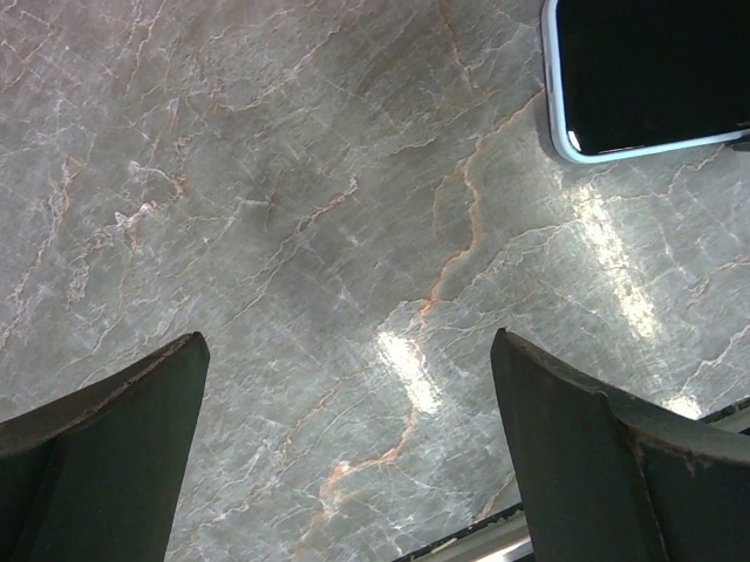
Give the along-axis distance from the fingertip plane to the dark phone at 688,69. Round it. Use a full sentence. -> The gripper's remaining advance to be level with the dark phone at 688,69 is 0.12 meters.
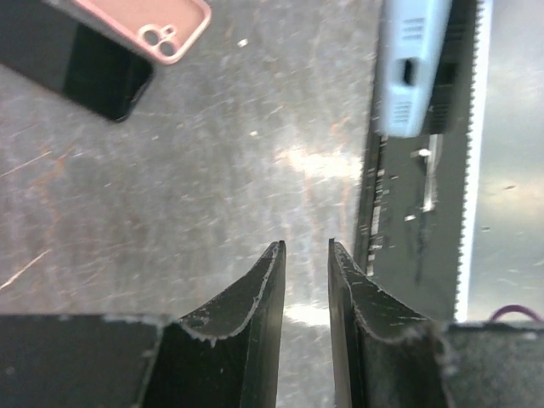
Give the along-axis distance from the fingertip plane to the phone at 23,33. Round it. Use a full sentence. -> The gripper's remaining advance to be level with the phone at 23,33 is 0.25 meters.
